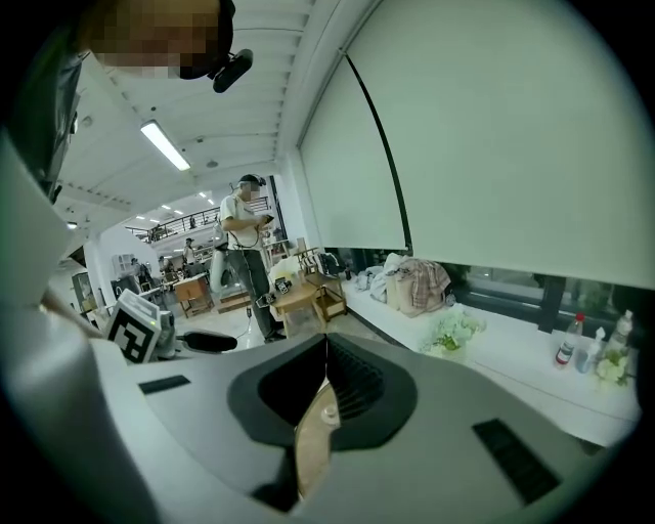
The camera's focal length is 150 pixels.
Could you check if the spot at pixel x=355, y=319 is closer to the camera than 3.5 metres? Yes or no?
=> Yes.
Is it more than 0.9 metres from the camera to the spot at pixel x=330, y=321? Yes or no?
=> Yes.
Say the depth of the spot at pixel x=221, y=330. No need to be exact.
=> About 2.0 metres.
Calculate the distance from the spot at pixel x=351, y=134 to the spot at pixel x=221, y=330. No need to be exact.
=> About 3.0 metres.
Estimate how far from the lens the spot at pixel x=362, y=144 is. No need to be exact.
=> About 1.1 metres.
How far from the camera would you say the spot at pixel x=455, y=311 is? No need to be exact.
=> About 0.3 metres.
